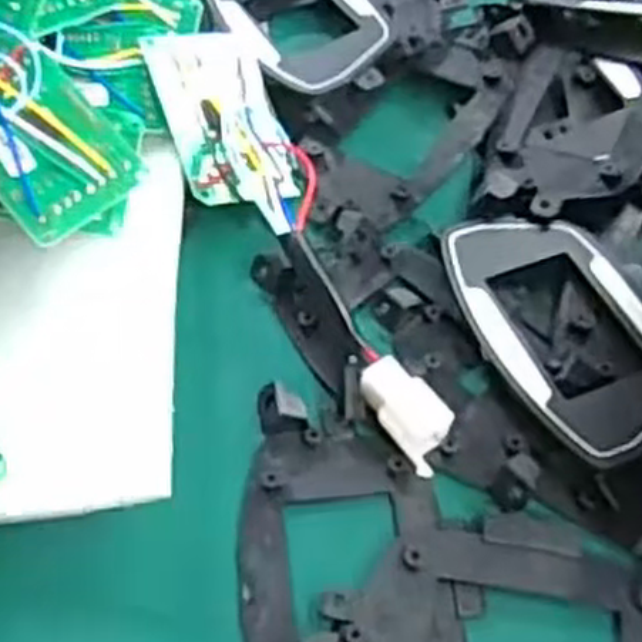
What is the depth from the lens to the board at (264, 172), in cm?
39.5
